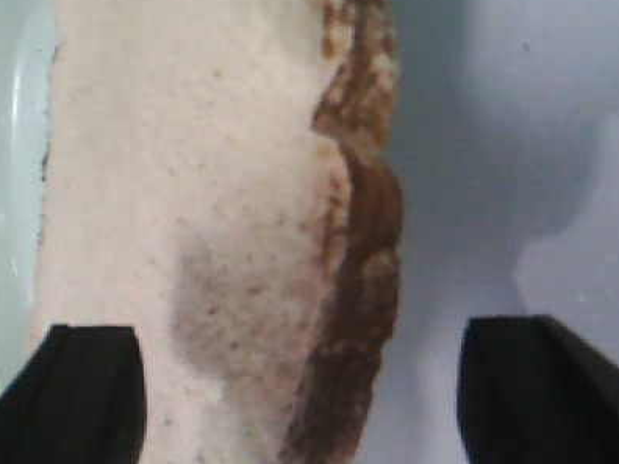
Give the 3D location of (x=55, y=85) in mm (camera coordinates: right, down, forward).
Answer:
(-60, -35, 179)

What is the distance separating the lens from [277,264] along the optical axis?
0.125m

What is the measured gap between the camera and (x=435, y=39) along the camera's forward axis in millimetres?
148

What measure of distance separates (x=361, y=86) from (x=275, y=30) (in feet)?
0.054

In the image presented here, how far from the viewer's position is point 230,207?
0.133 metres

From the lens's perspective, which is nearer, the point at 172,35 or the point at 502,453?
the point at 502,453

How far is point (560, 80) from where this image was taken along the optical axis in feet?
0.424

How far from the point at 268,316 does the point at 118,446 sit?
0.038 meters

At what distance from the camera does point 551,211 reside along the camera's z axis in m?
0.133

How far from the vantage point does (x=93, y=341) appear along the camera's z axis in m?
0.106

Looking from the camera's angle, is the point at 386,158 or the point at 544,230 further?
the point at 386,158

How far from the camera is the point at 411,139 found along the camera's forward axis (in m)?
0.154

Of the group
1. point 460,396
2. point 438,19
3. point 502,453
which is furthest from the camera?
point 438,19

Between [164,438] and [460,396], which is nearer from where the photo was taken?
[460,396]

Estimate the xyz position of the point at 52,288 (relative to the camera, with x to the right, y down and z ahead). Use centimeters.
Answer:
(-6.3, 1.4, 18.9)

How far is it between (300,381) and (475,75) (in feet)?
0.210

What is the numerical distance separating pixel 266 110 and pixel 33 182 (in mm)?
186

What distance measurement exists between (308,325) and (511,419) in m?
0.036

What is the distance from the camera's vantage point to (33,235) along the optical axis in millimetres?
285

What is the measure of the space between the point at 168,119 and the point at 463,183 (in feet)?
0.188

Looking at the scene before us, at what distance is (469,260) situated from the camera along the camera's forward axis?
147 mm

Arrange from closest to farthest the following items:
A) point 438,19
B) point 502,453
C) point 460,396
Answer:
1. point 502,453
2. point 460,396
3. point 438,19

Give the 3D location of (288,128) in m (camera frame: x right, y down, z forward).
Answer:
(-0.003, -0.016, 0.120)
